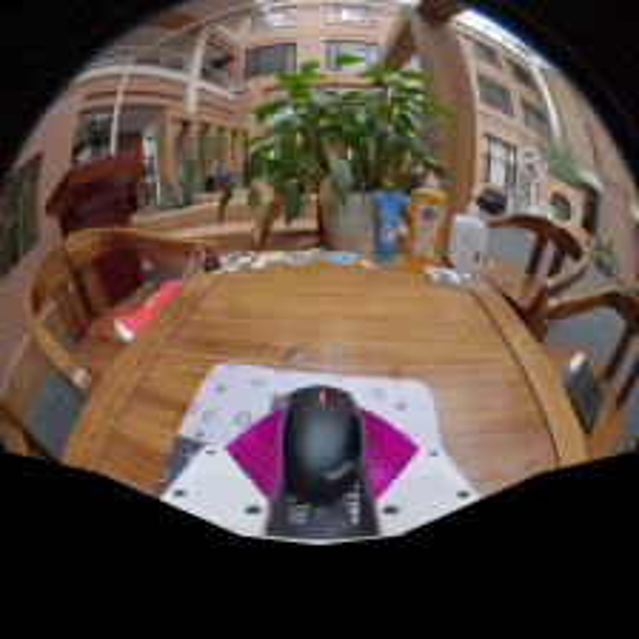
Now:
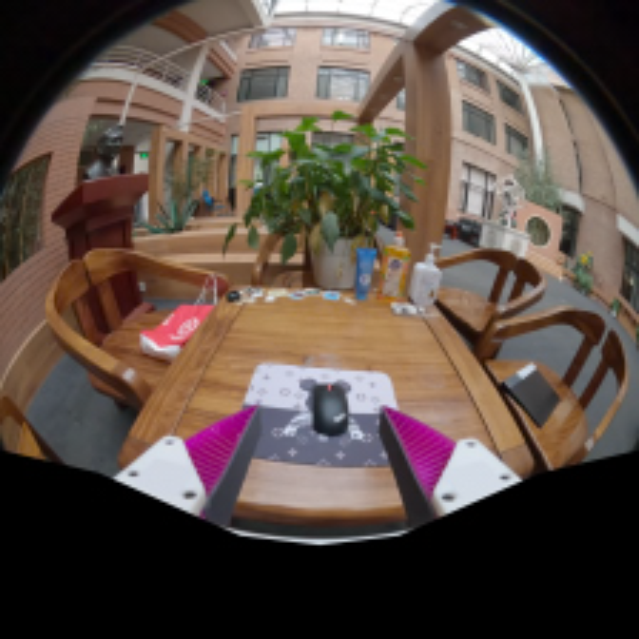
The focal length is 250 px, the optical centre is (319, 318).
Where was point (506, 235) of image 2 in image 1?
[532, 207]
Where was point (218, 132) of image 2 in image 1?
[228, 109]
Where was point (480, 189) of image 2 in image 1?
[502, 161]
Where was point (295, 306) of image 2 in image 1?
[290, 273]
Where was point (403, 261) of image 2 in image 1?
[439, 209]
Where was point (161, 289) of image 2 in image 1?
[167, 267]
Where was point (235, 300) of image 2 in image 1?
[213, 270]
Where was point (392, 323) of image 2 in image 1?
[428, 295]
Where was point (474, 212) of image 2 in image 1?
[498, 184]
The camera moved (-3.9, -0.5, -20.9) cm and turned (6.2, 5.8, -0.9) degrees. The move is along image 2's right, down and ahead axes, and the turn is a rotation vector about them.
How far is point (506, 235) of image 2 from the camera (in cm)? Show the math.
Same point in image 1: (532, 207)
Lens distortion: too large to triangulate
Depth ≈ 438.7 cm
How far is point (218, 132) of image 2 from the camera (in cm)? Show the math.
Same point in image 1: (228, 109)
Lens distortion: too large to triangulate
Depth ≈ 555.1 cm
